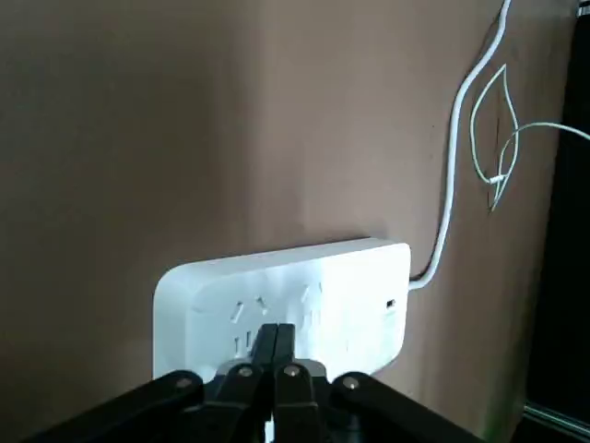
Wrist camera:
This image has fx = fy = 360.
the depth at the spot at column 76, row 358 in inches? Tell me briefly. The spot at column 76, row 358 sits about 5.0 in away.
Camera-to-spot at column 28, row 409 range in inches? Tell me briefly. Roughly 4.7 in.
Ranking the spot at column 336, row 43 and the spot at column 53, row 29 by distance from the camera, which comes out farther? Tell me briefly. the spot at column 336, row 43
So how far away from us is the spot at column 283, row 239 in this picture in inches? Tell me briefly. Around 7.9 in.
